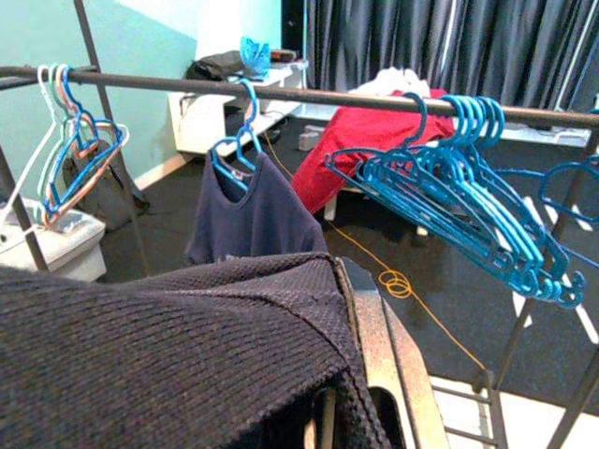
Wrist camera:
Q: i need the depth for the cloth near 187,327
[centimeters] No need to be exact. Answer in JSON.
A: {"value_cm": 7}
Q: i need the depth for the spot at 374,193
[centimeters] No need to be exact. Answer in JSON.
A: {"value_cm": 56}
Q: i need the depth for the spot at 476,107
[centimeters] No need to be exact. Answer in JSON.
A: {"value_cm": 40}
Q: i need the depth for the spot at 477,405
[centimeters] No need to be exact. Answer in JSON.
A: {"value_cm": 108}
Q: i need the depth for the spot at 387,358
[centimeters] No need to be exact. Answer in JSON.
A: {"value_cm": 7}
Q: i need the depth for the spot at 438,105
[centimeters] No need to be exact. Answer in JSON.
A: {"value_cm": 43}
